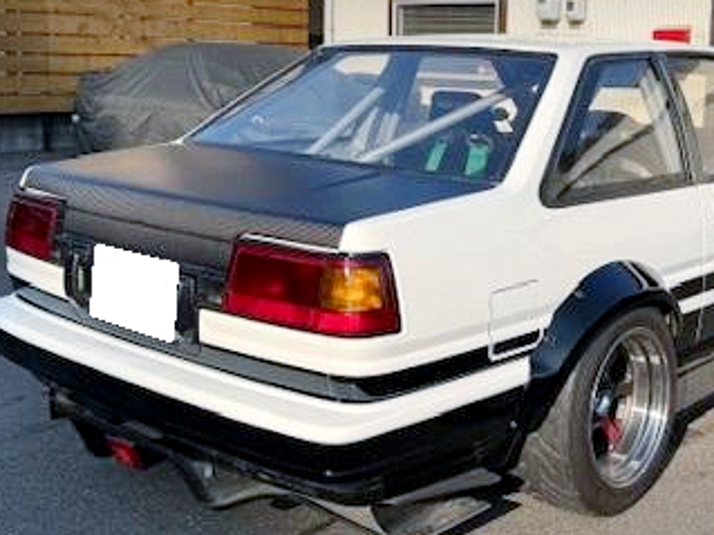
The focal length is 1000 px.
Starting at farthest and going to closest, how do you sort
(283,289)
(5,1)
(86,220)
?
(5,1) → (86,220) → (283,289)

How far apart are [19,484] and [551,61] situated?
2213mm

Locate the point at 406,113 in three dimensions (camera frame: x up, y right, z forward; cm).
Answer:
(53, 17, 342)

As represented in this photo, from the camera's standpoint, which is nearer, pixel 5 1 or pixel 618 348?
pixel 618 348

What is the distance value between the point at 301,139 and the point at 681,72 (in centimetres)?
144

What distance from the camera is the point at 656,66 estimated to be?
11.4ft

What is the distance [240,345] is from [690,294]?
163cm

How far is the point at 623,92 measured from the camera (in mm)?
3322

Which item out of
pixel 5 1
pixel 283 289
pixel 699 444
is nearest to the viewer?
pixel 283 289

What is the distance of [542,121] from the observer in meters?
2.97

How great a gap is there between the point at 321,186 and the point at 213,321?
1.58 feet

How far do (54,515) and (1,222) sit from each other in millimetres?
5219

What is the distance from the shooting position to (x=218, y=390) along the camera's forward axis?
257 cm

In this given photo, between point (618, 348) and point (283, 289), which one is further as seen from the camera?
point (618, 348)

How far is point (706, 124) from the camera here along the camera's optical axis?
146 inches

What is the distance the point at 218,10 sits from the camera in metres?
14.4

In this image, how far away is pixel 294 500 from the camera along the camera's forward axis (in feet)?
9.24

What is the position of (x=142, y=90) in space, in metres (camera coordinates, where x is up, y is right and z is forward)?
(1.64, -1.98, 9.40)

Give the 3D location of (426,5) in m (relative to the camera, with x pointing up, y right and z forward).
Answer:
(2.94, 0.77, 11.04)

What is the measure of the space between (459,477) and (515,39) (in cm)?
164

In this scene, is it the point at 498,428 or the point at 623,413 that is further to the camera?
the point at 623,413

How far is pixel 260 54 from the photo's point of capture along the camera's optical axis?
969cm

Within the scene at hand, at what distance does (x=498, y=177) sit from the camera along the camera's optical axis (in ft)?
9.29
